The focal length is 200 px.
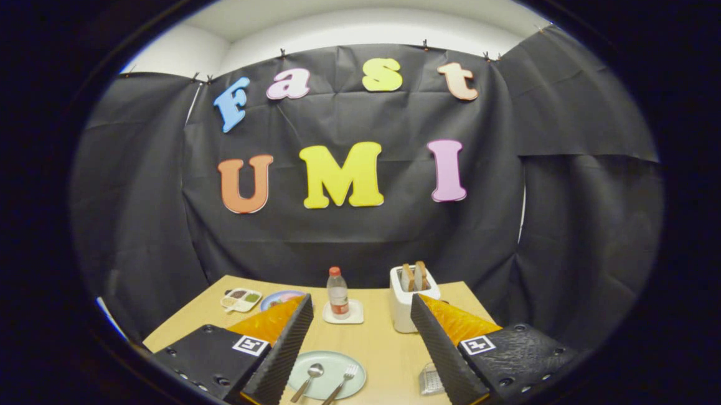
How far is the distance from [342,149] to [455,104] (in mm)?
619

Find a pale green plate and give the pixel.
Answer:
(328,374)

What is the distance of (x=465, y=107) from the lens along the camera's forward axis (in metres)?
0.783

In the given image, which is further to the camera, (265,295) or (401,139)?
(401,139)

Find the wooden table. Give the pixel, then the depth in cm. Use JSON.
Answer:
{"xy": [390, 354], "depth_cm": 36.8}

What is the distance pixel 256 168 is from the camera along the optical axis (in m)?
0.838

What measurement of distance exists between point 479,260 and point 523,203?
0.405 meters

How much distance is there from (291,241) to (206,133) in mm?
881

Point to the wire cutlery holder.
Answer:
[431, 379]

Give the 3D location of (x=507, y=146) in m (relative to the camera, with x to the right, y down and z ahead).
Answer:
(0.719, -0.327, 0.750)

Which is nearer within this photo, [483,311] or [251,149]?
[483,311]

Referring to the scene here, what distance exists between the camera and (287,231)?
2.781ft

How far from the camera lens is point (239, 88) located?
0.806 m

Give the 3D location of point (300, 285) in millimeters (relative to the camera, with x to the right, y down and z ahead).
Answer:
(-292, 452, 857)

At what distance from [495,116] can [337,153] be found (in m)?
0.833

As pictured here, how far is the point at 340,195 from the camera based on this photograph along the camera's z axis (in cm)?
83.7

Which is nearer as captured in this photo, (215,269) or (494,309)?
(494,309)

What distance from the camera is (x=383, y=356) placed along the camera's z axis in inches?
14.30

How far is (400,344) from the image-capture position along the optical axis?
41.0cm

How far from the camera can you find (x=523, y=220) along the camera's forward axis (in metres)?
0.737
